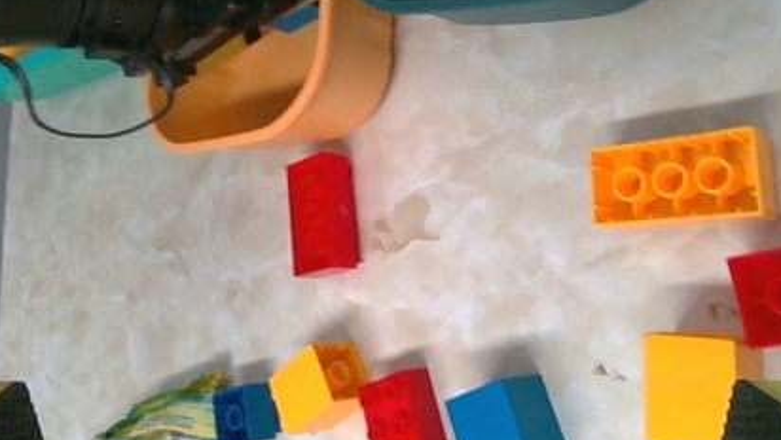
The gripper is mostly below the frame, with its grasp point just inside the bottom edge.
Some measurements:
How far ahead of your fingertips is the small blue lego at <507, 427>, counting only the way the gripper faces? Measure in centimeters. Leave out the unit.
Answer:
14.7
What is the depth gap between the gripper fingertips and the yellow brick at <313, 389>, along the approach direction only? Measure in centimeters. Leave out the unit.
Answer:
21.1
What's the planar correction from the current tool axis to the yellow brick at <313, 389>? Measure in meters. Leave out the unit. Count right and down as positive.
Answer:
[-0.033, 0.203]
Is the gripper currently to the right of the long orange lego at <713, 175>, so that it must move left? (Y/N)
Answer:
N
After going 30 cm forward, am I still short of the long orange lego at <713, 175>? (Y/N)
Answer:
N
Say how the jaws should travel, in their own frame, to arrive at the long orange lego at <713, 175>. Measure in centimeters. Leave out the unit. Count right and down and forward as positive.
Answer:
[12.3, 5.9, 17.1]
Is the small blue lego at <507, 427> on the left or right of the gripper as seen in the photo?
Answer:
right
